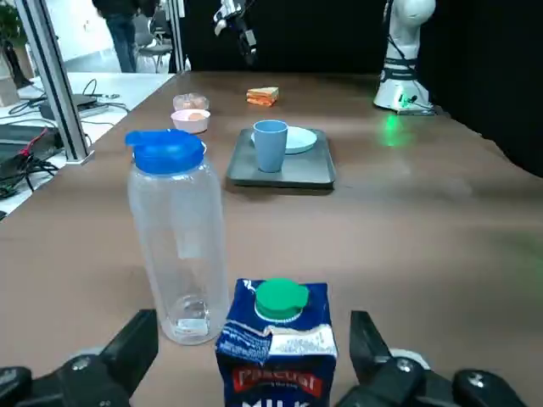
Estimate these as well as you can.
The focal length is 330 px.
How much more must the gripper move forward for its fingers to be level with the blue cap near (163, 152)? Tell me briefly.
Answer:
Roughly 137 mm ahead of the tips.
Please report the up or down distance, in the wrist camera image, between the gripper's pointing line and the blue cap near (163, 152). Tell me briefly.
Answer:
Estimate: 82 mm up.
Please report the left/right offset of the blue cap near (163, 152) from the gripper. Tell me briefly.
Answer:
Should be 88 mm left.
